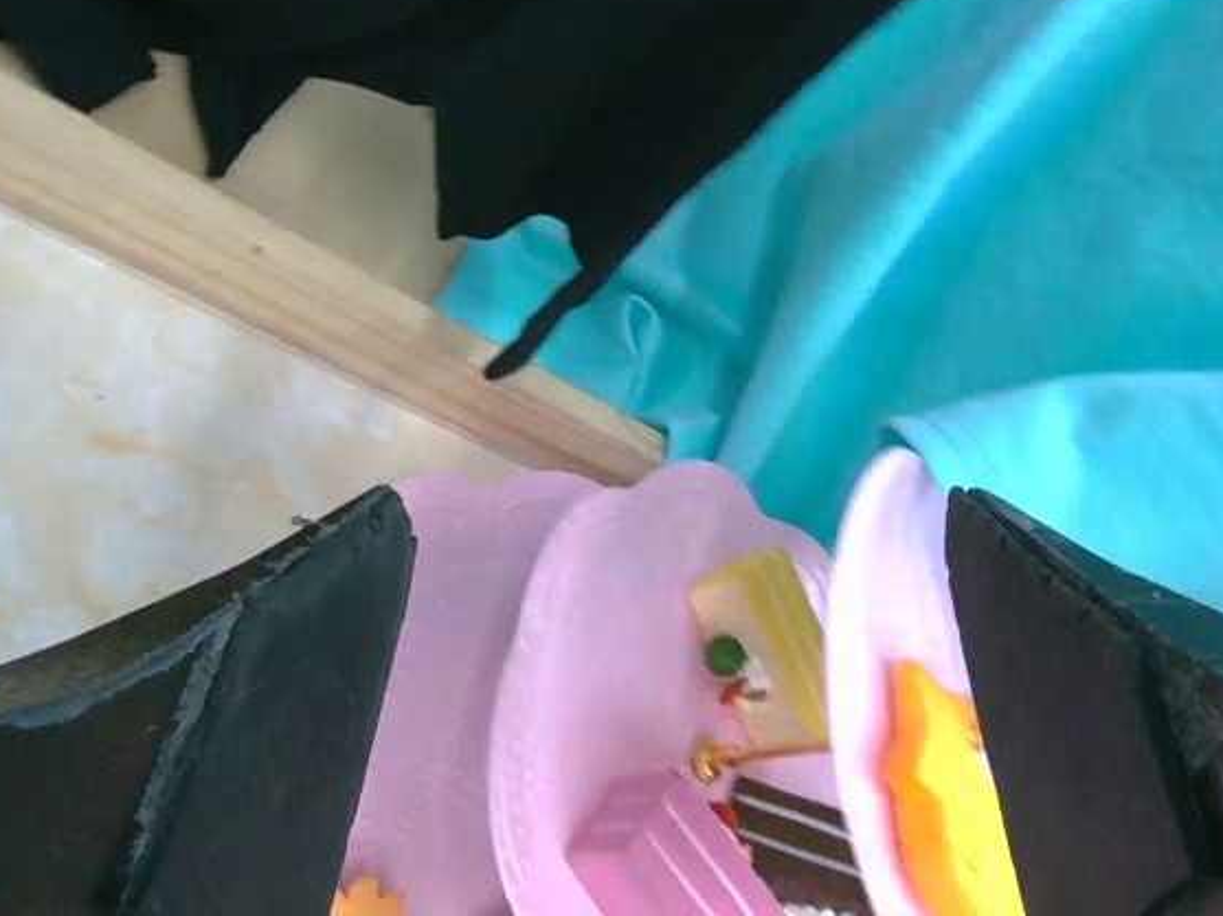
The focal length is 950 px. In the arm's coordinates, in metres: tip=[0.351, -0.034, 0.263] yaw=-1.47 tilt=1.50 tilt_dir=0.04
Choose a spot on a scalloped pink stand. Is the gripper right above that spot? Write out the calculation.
Scalloped pink stand: at (604, 712)
Where the gripper would land: (178, 782)
Offset right in the picture ≈ 0.087 m
Offset up in the picture ≈ 0.015 m
Picture right, in the arm's axes = (cos(yaw), sin(yaw)) = (cos(-1.47), sin(-1.47)) = (0.101, -0.995)
Picture up, in the arm's axes = (-sin(yaw), cos(yaw)) = (0.995, 0.101)
Move = offset right * picture right + offset up * picture up = 0.087 * (0.101, -0.995) + 0.015 * (0.995, 0.101) = (0.024, -0.085) m
Target = tip + move = (0.351, -0.034) + (0.024, -0.085) = (0.375, -0.119) m
Length of the move = sqrt(0.024^2 + (-0.085)^2) = 0.088 m
Lined up (within 0.02 m)? 0.088 >= 0.02, so no
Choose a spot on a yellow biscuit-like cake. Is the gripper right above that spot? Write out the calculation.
Yellow biscuit-like cake: at (936, 772)
Where the gripper would land: (178, 782)
Offset right in the picture ≈ 0.107 m
Offset up in the picture ≈ -0.018 m
Picture right, in the arm's axes = (cos(yaw), sin(yaw)) = (cos(-1.47), sin(-1.47)) = (0.101, -0.995)
Picture up, in the arm's axes = (-sin(yaw), cos(yaw)) = (0.995, 0.101)
Move = offset right * picture right + offset up * picture up = 0.107 * (0.101, -0.995) + (-0.018) * (0.995, 0.101) = (-0.007, -0.108) m
Target = tip + move = (0.351, -0.034) + (-0.007, -0.108) = (0.344, -0.142) m
Length of the move = sqrt((-0.007)^2 + (-0.108)^2) = 0.108 m
Lined up (within 0.02 m)? 0.108 >= 0.02, so no
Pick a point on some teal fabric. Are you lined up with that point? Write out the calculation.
Teal fabric: at (1142, 244)
Where the gripper would land: (178, 782)
Offset right in the picture ≈ 0.177 m
Offset up in the picture ≈ 0.146 m
Picture right, in the arm's axes = (cos(yaw), sin(yaw)) = (cos(-1.47), sin(-1.47)) = (0.101, -0.995)
Picture up, in the arm's axes = (-sin(yaw), cos(yaw)) = (0.995, 0.101)
Move = offset right * picture right + offset up * picture up = 0.177 * (0.101, -0.995) + 0.146 * (0.995, 0.101) = (0.163, -0.161) m
Target = tip + move = (0.351, -0.034) + (0.163, -0.161) = (0.514, -0.195) m
Length of the move = sqrt(0.163^2 + (-0.161)^2) = 0.229 m
Lined up (within 0.02 m)? 0.229 >= 0.02, so no
